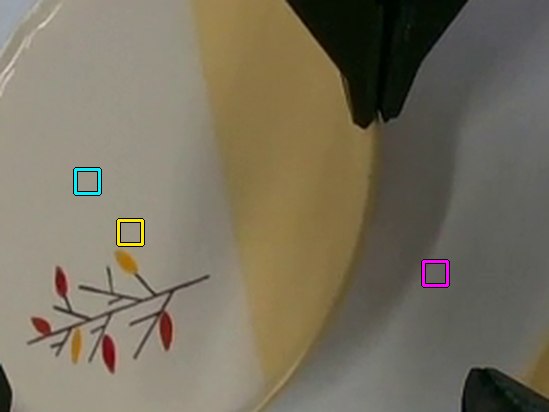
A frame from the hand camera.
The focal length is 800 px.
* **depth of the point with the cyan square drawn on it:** 33.5 cm
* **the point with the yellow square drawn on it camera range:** 32.0 cm
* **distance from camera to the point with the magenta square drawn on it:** 27.9 cm
